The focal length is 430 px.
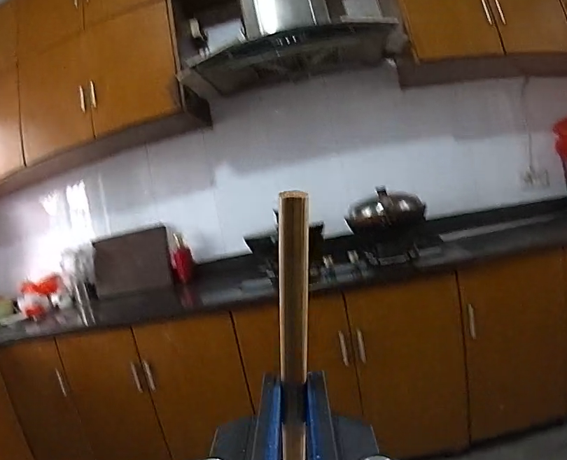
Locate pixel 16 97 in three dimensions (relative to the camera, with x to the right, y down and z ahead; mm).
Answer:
(-1254, -658, 1698)

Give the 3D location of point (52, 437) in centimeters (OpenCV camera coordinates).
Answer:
(-102.9, 88.1, 154.7)

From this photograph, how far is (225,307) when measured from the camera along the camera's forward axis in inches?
55.43

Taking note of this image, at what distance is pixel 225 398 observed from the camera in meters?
1.425

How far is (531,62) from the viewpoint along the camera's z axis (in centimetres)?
154.4

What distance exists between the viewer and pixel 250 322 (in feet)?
4.595

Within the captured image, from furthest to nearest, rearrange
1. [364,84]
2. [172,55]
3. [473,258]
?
[364,84] > [172,55] > [473,258]

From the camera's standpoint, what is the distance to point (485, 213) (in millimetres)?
1809

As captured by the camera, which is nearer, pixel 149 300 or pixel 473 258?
pixel 473 258

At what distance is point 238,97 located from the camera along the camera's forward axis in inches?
76.77

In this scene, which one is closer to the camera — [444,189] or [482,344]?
[482,344]

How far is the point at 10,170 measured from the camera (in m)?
1.722

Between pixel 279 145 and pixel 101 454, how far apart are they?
156.5cm

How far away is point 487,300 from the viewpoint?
130.1 cm

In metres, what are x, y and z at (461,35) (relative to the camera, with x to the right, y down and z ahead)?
(0.678, -0.774, 1.462)

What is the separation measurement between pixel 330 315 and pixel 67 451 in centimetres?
130.8

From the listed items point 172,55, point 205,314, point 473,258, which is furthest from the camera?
point 172,55

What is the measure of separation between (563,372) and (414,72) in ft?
4.260

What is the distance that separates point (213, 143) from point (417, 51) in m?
0.996

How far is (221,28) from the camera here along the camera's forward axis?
1933 millimetres

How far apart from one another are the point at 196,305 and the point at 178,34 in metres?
1.105

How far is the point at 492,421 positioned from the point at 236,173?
1496 mm

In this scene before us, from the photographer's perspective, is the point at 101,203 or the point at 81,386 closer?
the point at 81,386
